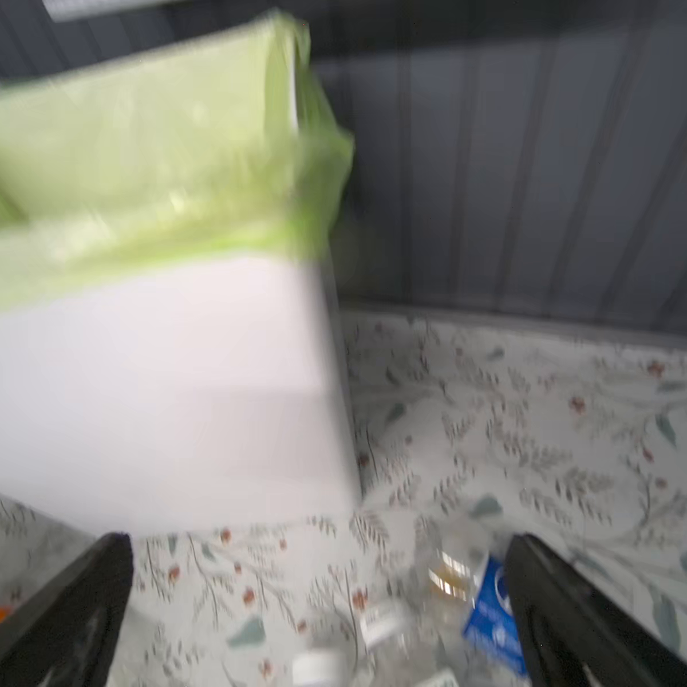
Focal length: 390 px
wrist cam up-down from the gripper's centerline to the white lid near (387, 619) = down by 8.0 inches
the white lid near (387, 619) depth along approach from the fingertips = 3.8 inches
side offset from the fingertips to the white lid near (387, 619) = right by 2.0 inches
